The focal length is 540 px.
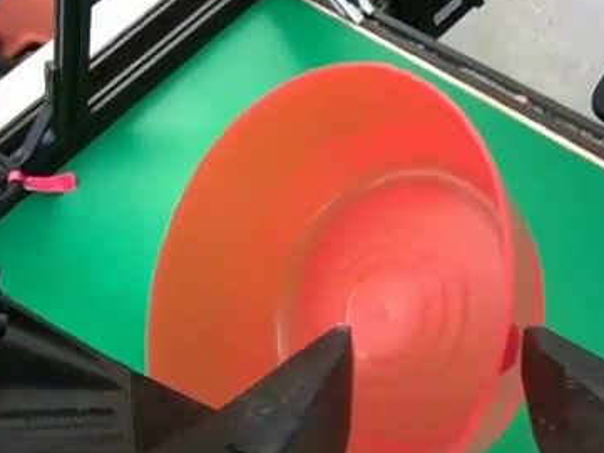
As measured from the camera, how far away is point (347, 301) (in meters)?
0.166

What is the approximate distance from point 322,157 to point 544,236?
19.3 centimetres

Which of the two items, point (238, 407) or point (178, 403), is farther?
point (178, 403)

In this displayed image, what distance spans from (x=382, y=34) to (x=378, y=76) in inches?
12.61

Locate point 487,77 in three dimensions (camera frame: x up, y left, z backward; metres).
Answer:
(0.106, -0.131, -0.372)

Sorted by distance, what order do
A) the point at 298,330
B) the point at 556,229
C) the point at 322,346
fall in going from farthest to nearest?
1. the point at 556,229
2. the point at 298,330
3. the point at 322,346

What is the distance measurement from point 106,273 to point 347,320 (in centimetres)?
29.0

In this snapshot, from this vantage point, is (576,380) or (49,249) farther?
(49,249)

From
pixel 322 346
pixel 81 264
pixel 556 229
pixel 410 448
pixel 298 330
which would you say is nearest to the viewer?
pixel 322 346

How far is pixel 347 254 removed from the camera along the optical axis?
16.8cm

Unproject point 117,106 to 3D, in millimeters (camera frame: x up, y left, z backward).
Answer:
(102, 154, -497)

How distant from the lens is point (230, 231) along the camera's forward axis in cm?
18.1

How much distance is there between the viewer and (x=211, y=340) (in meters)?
0.185

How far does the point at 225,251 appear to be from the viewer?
0.603ft

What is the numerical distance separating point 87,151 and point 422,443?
0.425 meters

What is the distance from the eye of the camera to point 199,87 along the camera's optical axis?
482 millimetres

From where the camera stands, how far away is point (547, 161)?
12.69 inches

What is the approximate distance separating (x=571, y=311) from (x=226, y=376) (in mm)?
194

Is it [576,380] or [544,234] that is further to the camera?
[544,234]

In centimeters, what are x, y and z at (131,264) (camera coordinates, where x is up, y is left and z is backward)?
(-2.8, 11.9, -40.7)

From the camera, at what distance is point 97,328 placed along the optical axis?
0.388m

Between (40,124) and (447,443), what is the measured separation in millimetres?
454

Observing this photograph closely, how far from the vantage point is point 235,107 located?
0.453m
